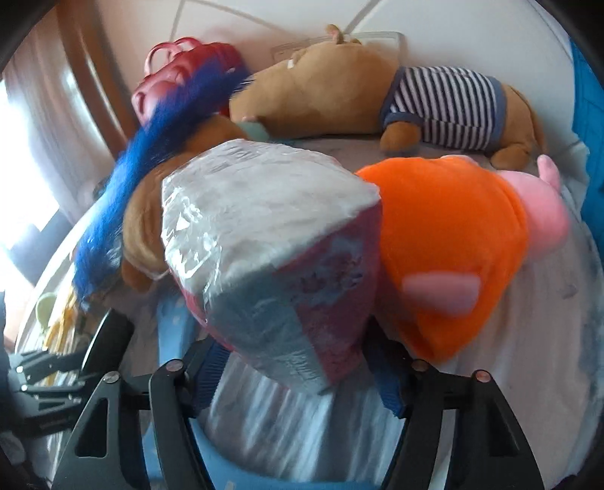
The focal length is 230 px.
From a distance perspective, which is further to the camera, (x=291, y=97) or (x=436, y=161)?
(x=291, y=97)

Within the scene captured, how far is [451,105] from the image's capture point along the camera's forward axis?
0.603 feet

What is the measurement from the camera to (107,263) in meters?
0.175

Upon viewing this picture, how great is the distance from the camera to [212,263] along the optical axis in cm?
4.8

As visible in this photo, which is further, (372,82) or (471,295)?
(372,82)

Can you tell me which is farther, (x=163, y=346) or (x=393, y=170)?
(x=163, y=346)

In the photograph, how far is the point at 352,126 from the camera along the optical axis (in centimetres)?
27.5

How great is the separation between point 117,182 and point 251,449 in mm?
245

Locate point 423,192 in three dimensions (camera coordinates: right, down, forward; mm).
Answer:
(55, -29, 88)

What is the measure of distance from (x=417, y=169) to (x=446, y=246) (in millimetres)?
45

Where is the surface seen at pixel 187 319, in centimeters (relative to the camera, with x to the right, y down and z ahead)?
(-8.6, 4.8, 16.4)

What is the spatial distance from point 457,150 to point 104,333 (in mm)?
469

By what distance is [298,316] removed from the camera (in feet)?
0.199

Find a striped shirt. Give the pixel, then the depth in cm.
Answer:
(450, 107), 18.6 cm

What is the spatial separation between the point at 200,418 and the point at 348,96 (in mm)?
346

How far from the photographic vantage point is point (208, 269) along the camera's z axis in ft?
0.155

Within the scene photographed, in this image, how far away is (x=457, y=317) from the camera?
0.073 m

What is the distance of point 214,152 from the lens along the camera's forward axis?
0.269 feet
